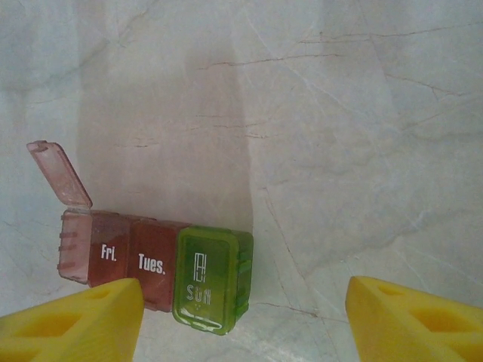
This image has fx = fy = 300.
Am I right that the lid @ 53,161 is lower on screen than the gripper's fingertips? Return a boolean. False.
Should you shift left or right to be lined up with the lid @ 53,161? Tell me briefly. The lid @ 53,161? left.
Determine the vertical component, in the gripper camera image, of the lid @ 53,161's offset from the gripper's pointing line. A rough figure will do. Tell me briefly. Move 17 millimetres up.
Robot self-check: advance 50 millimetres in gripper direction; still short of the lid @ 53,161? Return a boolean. True
